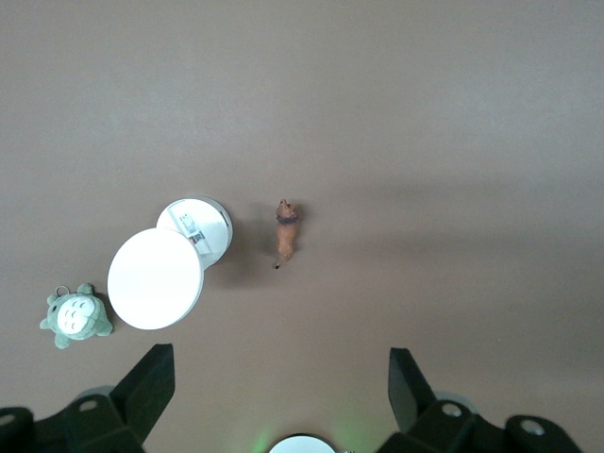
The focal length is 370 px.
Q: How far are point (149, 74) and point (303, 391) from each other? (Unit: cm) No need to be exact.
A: Around 62cm.
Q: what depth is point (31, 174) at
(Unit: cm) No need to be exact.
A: I'd estimate 61cm.
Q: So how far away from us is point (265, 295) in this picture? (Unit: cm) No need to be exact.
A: It's 65cm away.
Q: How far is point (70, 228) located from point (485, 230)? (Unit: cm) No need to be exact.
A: Roughly 72cm in a straight line.
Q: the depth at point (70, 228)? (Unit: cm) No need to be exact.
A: Roughly 63cm.
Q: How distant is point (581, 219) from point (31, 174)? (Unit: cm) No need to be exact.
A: Approximately 93cm.
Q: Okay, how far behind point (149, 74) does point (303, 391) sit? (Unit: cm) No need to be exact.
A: Looks like 12cm.
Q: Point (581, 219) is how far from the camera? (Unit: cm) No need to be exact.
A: It's 62cm away.
